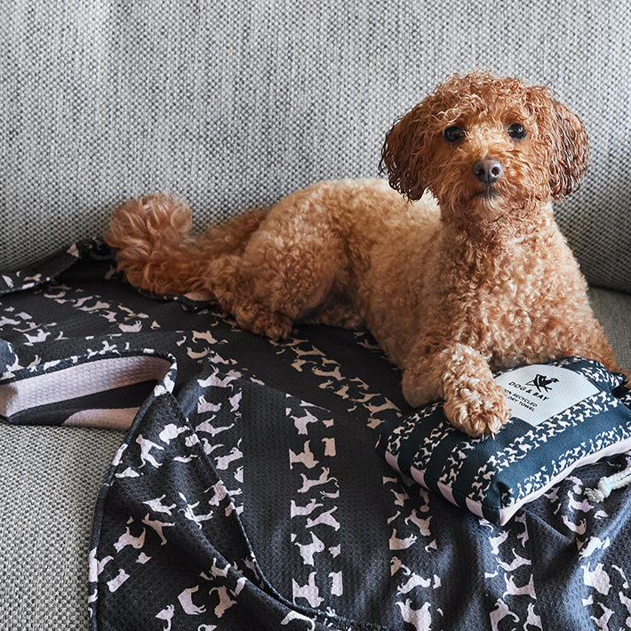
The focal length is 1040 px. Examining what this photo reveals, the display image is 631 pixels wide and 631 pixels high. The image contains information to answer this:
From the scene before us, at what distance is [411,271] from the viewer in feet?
4.38

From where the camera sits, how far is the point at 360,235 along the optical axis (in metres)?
1.42

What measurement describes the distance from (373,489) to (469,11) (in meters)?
0.74

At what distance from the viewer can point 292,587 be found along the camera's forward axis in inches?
39.6

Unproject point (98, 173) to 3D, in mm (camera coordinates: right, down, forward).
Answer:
(-322, -210, 1527)

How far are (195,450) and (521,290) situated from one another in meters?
0.41

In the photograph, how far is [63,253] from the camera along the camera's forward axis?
1538 millimetres

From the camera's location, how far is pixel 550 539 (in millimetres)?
1019

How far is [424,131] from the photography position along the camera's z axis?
1132 millimetres

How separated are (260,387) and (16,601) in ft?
1.20

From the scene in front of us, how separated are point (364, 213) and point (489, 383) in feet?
1.30

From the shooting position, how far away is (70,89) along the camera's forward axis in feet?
4.94

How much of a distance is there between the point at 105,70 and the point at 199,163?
0.19 m

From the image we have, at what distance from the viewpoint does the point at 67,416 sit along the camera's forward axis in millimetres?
1220

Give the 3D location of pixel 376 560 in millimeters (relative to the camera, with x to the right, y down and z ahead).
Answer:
(58, 236, 1021)

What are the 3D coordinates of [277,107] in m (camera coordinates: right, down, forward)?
(-0.05, -0.30, 1.49)

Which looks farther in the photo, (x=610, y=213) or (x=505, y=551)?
(x=610, y=213)

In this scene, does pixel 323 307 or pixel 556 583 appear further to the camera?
pixel 323 307

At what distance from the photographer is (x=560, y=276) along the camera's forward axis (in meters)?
1.23

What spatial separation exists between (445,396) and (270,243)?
0.39 metres

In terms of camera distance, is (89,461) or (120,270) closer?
(89,461)
